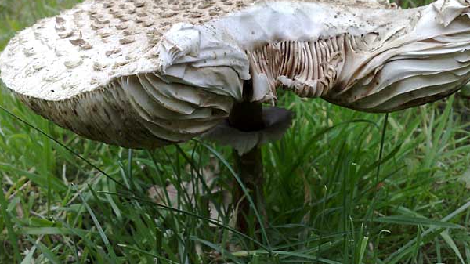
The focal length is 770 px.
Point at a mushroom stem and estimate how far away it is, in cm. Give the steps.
Location: (247, 163)
Opposite edges: (246, 100), (246, 232)
Size in the image = 232 − 100 = 132 px
Physical size ≈ 6.0 cm
Depth = focal length × physical size / size in the image = 770 × 6.0 / 132 = 35.0 cm
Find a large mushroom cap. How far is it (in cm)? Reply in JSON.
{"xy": [233, 45], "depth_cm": 24.8}
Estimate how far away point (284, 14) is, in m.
0.27
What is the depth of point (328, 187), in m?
0.36
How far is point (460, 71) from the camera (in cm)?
25.7
